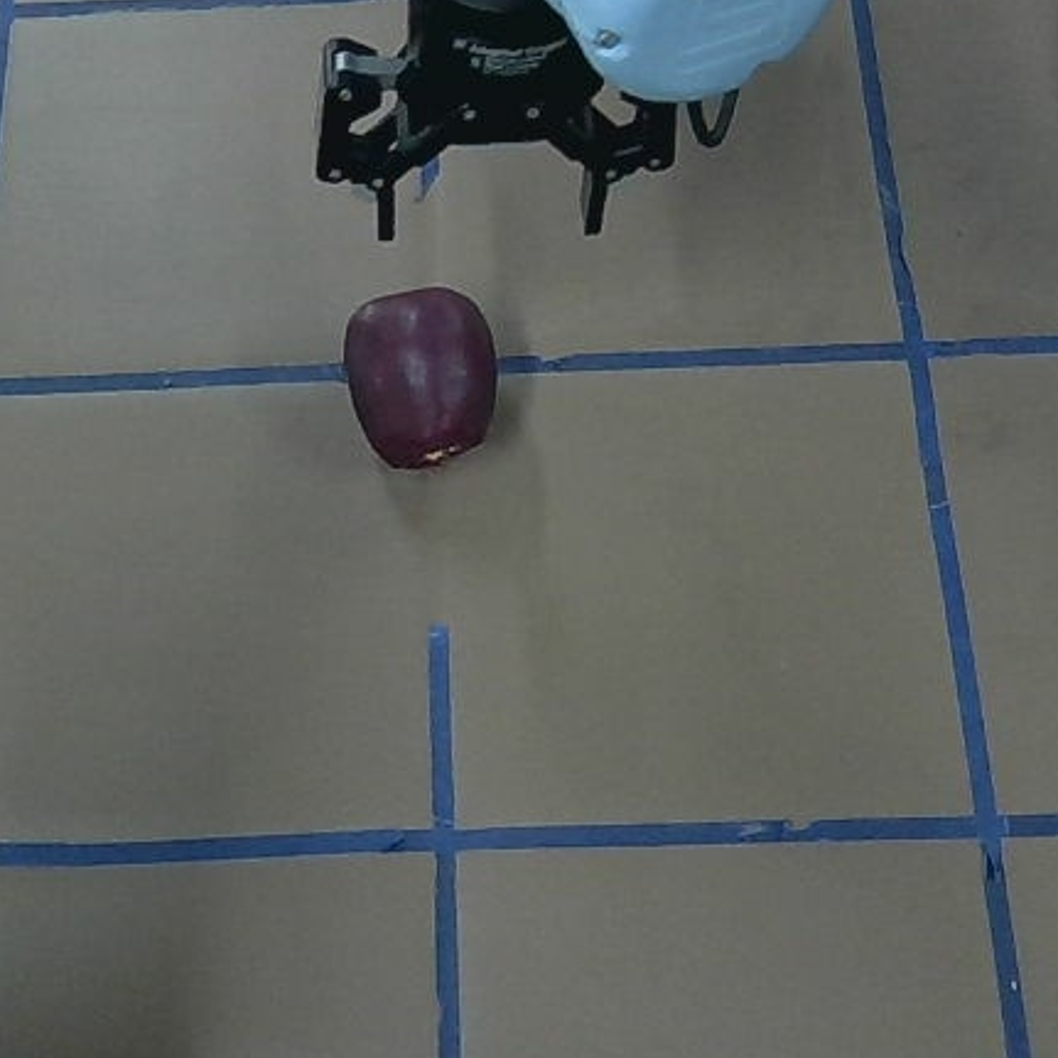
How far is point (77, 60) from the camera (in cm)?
98.0
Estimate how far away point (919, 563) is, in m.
0.829
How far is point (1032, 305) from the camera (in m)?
0.879
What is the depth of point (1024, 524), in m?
0.834
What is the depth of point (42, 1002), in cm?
76.7
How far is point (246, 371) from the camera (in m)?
0.895
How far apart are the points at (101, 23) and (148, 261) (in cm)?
16.3
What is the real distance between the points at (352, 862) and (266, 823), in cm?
4.5
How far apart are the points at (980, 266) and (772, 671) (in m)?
0.251
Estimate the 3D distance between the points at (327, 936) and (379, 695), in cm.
11.3
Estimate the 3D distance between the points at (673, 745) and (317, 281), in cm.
30.1
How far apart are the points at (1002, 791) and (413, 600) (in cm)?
28.4
